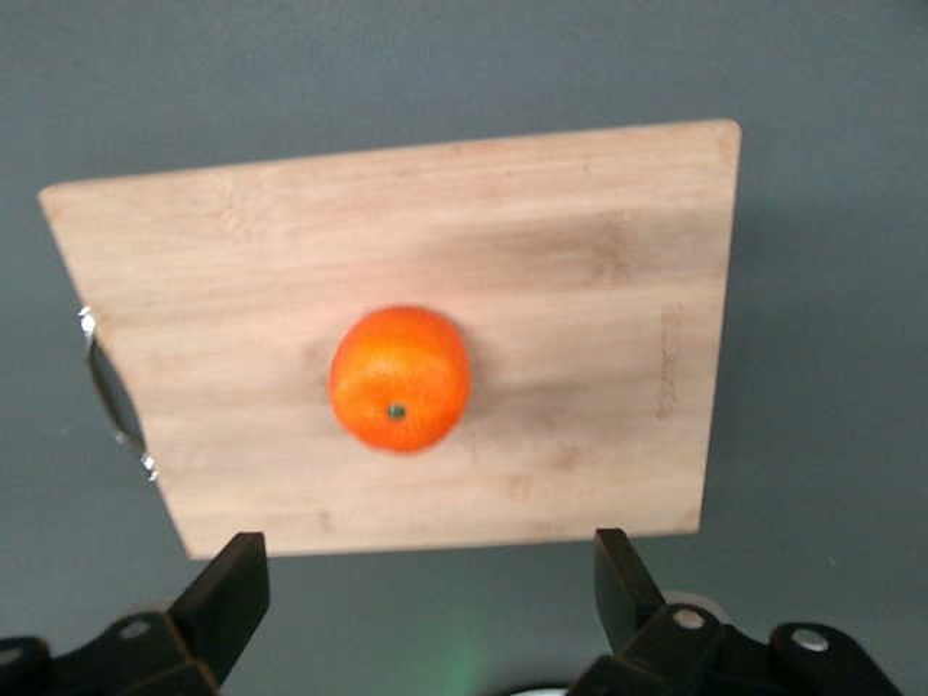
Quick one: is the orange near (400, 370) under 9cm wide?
yes
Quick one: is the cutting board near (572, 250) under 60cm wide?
yes
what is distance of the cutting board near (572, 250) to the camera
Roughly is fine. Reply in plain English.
Measured from the camera, the cutting board near (572, 250) is 27cm away.
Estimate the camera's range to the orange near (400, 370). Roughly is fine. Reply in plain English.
The z-distance from the camera to the orange near (400, 370) is 25cm.
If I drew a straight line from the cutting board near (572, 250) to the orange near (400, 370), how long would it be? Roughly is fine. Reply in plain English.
The distance separating the cutting board near (572, 250) and the orange near (400, 370) is roughly 10cm.
